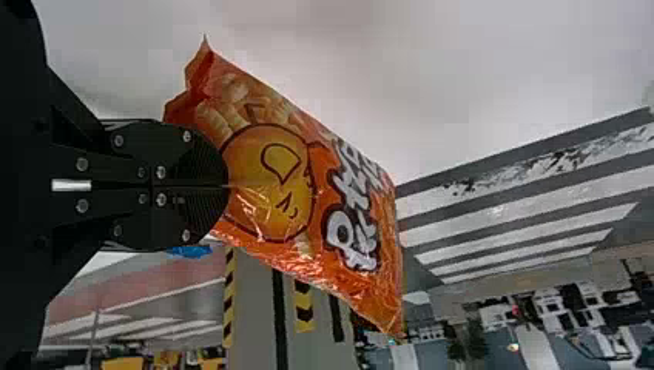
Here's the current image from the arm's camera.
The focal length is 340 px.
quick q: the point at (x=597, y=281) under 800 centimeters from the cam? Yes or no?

yes

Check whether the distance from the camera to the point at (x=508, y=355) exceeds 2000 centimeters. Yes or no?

no

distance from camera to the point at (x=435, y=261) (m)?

approximately 4.333 meters

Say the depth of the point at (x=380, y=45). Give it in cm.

approximately 32.5 centimeters

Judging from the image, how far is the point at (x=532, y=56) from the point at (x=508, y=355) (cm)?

approximately 1407.3 centimeters

